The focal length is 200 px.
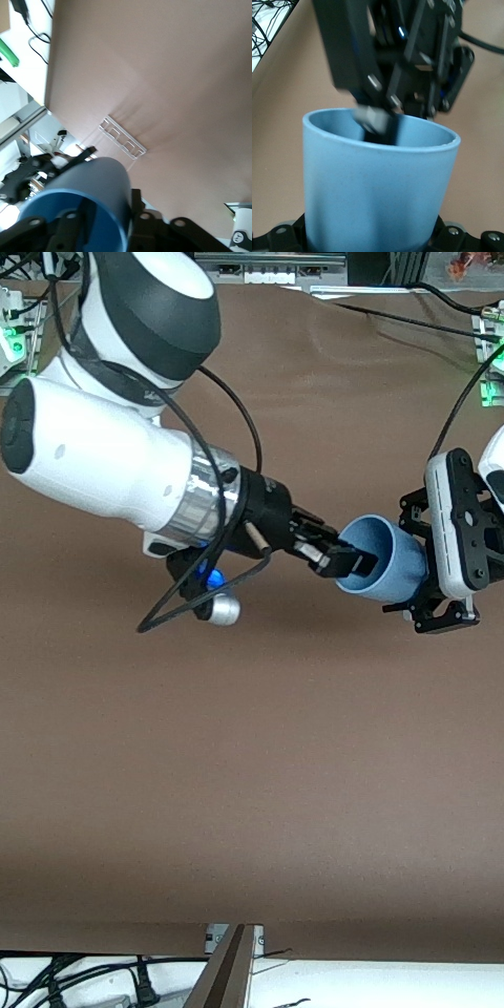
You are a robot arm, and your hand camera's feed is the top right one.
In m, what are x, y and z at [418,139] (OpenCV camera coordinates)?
(0.027, 0.009, 0.136)

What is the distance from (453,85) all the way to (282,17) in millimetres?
869

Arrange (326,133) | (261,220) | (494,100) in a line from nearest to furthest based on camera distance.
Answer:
(326,133)
(261,220)
(494,100)

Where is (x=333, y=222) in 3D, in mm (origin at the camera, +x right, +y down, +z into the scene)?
(-20, 43, 90)

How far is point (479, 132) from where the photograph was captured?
2.134 ft

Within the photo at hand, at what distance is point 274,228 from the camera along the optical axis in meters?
0.11

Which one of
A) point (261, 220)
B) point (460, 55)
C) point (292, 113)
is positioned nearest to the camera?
point (460, 55)

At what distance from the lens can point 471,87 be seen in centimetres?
75.2

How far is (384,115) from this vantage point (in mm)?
133

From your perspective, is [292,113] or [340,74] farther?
[292,113]

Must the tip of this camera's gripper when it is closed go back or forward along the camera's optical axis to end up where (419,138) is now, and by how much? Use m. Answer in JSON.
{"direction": "back", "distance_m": 0.028}

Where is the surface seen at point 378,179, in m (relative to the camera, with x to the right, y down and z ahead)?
(0.000, 0.021, 0.080)

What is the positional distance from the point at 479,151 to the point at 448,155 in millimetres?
596

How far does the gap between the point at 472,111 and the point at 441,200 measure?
66.7 cm

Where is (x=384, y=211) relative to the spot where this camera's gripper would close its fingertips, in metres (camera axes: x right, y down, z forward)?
(0.006, -0.028, -0.079)

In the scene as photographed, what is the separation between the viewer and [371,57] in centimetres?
11.8

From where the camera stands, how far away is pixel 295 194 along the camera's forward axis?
49.3 centimetres

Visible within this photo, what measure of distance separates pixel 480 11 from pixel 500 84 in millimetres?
516

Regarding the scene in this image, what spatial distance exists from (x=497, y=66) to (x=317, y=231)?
95.9 cm

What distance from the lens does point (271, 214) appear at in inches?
18.39

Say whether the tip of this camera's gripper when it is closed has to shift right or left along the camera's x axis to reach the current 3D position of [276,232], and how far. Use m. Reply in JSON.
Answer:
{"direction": "left", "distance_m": 0.050}

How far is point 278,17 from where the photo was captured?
823mm

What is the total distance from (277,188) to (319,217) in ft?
1.54

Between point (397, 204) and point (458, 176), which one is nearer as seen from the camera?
point (397, 204)

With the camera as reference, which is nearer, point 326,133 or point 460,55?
point 326,133

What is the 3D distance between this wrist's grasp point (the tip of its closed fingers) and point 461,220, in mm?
438

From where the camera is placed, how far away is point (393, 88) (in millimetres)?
132
